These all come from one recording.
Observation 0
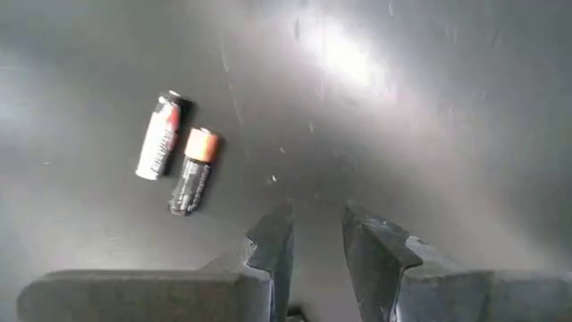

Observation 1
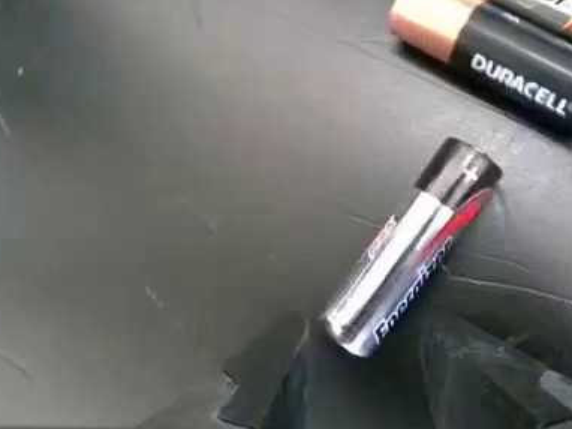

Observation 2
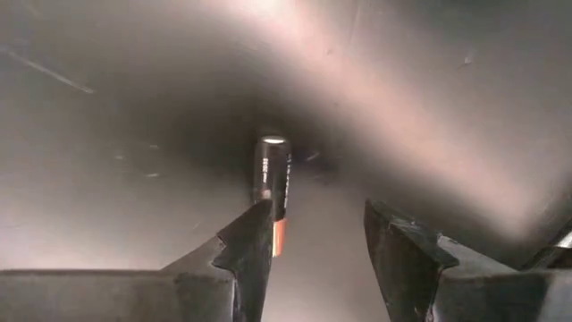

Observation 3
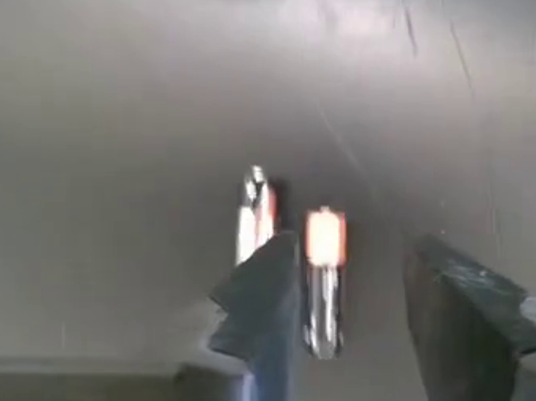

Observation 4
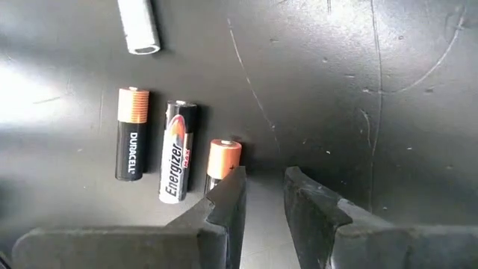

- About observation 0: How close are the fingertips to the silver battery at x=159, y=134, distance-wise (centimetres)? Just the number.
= 10.3
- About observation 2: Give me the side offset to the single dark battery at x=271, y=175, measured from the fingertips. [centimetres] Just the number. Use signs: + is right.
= -1.7
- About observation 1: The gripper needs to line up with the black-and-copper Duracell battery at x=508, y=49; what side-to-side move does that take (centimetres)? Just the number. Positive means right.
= 2.8
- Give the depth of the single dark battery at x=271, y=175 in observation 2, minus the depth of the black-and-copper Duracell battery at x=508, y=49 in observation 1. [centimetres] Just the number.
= 2.2
